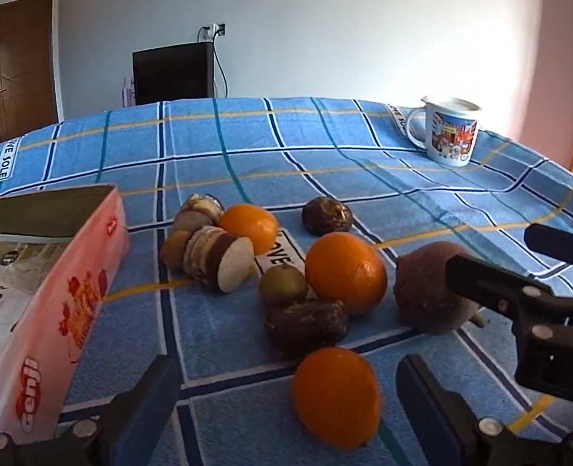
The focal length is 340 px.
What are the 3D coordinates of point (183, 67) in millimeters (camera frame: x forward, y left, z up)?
(1586, 542, 898)

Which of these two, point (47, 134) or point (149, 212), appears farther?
point (47, 134)

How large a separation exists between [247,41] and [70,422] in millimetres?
1747

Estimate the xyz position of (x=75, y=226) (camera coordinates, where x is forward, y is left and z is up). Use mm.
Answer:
(228, 167, 10)

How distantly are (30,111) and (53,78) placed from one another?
0.510m

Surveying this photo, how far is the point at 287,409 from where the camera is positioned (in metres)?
0.127

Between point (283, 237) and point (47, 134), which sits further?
point (47, 134)

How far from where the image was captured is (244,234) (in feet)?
0.684

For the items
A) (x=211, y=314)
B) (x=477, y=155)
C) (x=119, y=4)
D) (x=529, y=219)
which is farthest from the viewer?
(x=119, y=4)

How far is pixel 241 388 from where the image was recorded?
0.134 meters

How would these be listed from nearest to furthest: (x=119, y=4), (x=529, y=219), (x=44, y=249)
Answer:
1. (x=44, y=249)
2. (x=529, y=219)
3. (x=119, y=4)

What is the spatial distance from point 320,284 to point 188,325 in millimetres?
72

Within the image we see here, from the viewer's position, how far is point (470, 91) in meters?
1.000

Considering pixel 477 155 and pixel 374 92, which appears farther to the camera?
pixel 374 92

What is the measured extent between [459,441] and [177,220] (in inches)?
8.02

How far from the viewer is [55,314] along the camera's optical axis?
0.123 m

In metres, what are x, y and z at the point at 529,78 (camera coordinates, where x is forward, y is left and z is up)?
(0.833, -0.819, 0.560)

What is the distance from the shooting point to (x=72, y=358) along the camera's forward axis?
132 millimetres

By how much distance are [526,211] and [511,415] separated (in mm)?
319

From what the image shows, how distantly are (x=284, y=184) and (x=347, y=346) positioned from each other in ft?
0.692

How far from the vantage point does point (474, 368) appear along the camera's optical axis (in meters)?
0.147

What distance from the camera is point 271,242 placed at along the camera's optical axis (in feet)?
0.722

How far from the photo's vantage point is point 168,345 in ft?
0.497
